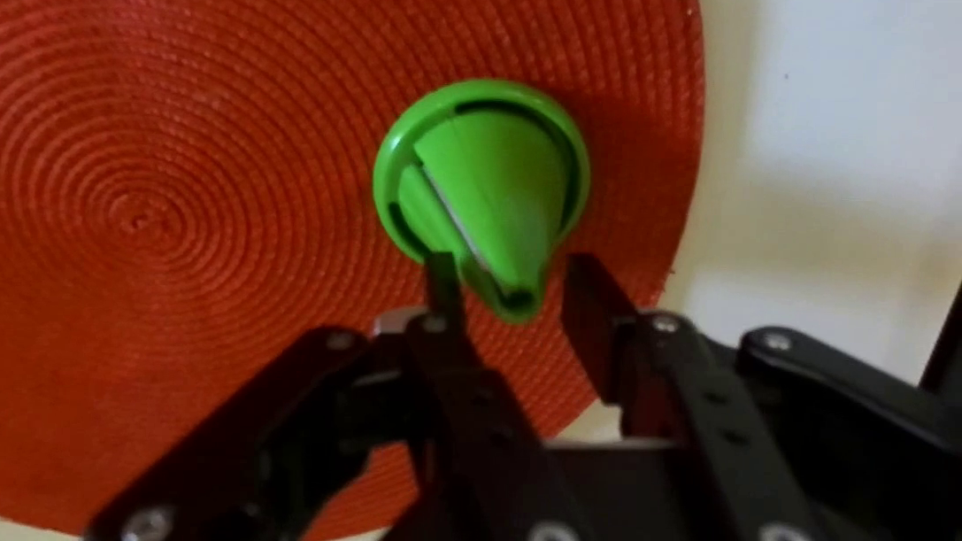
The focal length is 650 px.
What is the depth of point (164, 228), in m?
0.230
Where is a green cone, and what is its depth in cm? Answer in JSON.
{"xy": [480, 181], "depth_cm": 18.4}
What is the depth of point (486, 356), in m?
0.265
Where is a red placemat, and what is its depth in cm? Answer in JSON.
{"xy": [130, 73], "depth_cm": 20.2}
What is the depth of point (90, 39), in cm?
19.5
